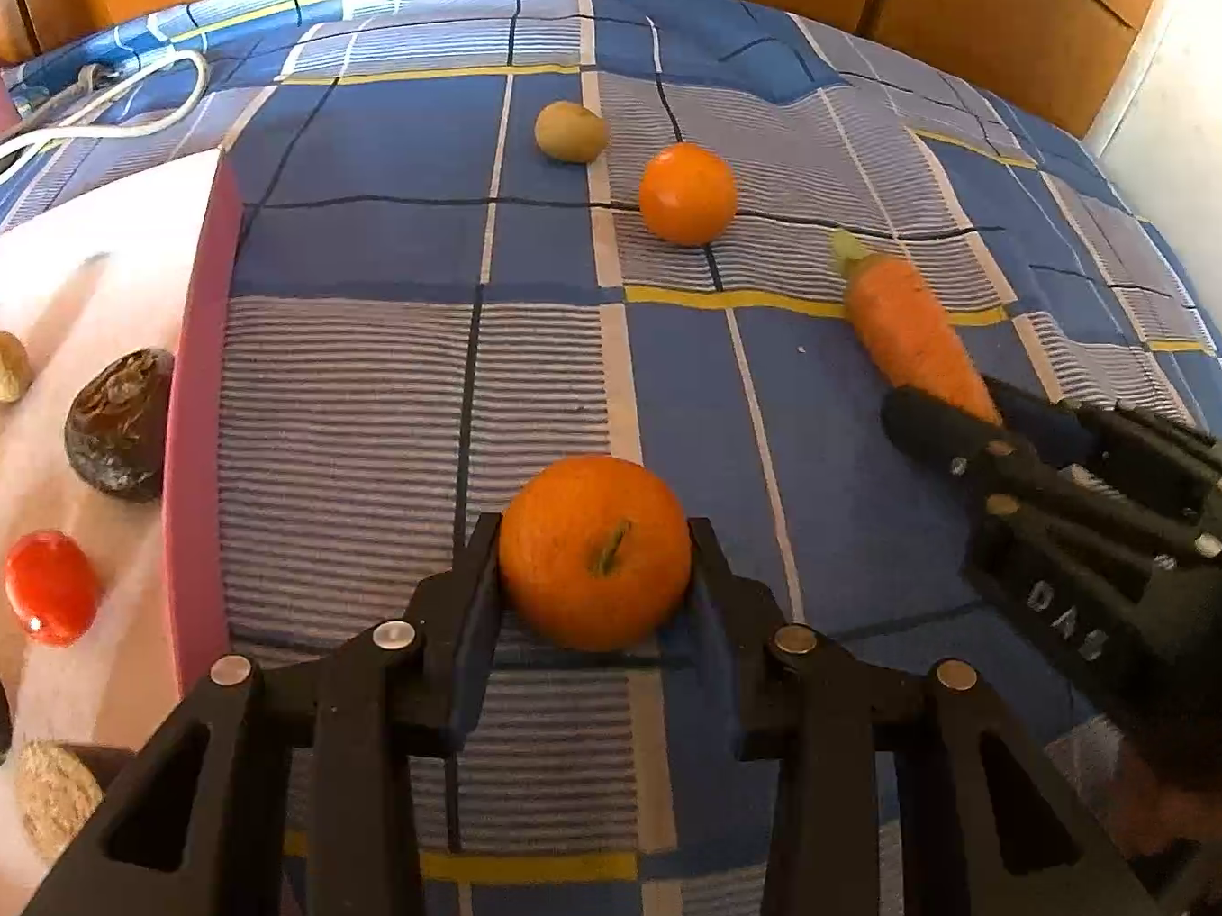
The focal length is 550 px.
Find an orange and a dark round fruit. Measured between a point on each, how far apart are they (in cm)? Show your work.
Orange: at (594, 552), depth: about 9.6 cm
Dark round fruit: at (120, 426), depth: about 10.0 cm
Offset across the image: about 11.9 cm
Depth offset = 10.0 - 9.6 = 0.4 cm
Distance = sqrt(offset across the image^2 + depth offset^2) = sqrt(11.9^2 + 0.4^2) = 11.9 cm
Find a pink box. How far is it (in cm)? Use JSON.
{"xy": [201, 390], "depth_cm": 11.8}
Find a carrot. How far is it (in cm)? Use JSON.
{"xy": [912, 327], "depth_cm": 15.1}
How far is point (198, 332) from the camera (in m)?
0.121
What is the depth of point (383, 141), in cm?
21.1
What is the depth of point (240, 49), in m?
0.265
